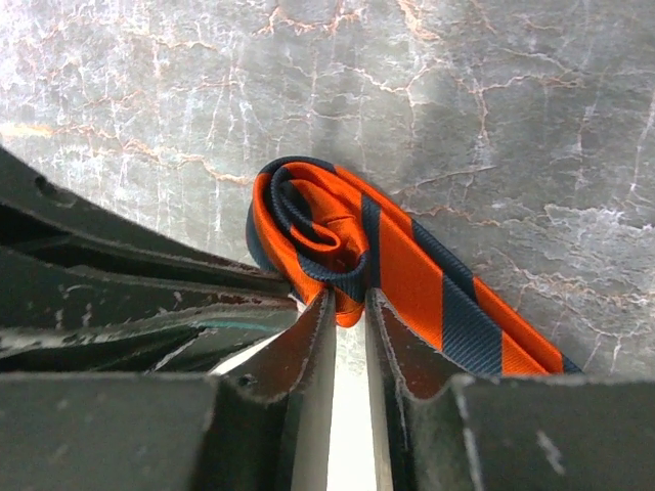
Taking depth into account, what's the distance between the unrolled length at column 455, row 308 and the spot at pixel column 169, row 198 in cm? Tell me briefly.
~15.7 cm
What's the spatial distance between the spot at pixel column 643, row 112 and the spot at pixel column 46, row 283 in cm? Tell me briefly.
14.6 cm or so.
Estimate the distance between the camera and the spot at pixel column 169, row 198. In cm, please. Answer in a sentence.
It's about 22.8 cm away.
